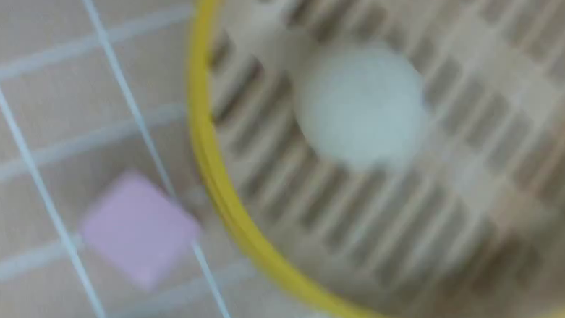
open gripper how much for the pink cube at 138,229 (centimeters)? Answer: Just about 3.8 cm.
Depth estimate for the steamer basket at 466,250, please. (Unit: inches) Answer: I'd estimate 12.0 in.
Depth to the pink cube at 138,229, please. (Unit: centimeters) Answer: The depth is 26.1 cm.
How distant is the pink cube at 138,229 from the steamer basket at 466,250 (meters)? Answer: They're about 0.147 m apart.
